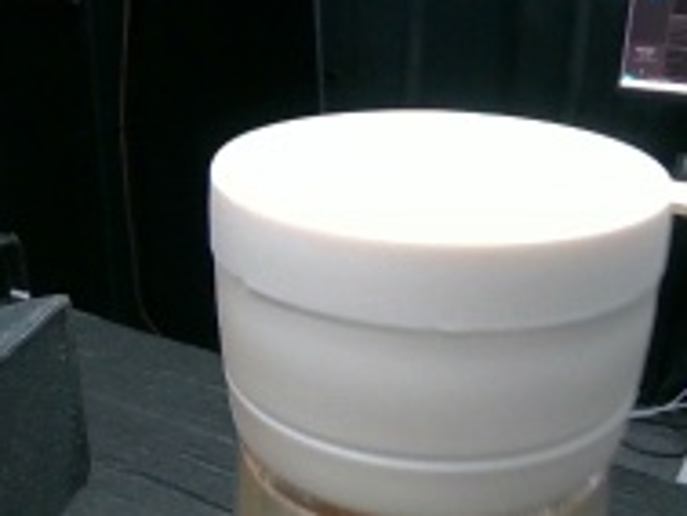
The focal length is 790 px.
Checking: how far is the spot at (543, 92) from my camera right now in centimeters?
190 cm
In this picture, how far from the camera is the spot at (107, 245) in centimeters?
139 cm
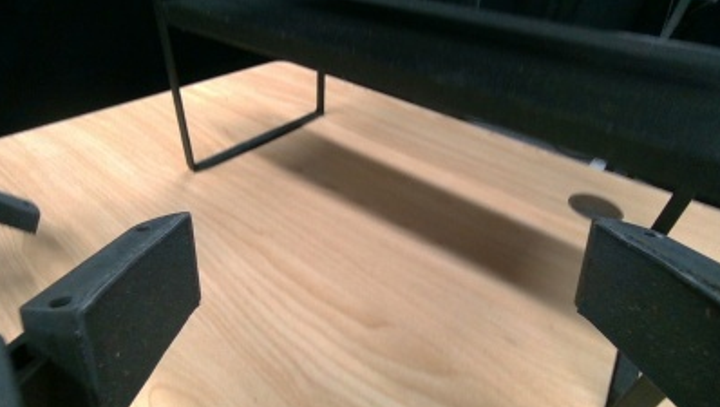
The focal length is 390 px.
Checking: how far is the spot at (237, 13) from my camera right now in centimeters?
25 cm
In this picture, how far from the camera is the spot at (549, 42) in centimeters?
24 cm
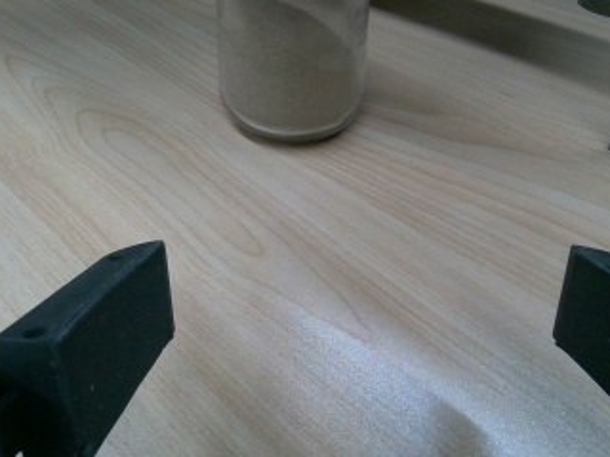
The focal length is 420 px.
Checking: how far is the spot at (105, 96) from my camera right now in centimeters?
20 cm
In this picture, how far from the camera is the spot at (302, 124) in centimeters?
18 cm
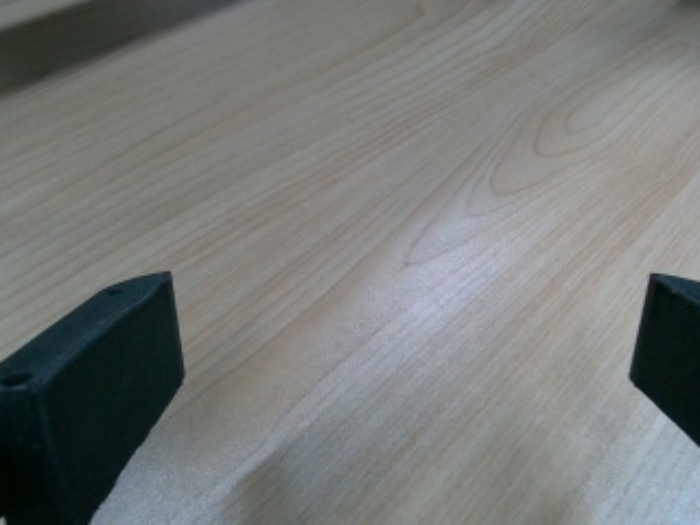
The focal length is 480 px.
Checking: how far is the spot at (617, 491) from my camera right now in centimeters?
8 cm
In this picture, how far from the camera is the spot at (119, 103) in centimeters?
17 cm
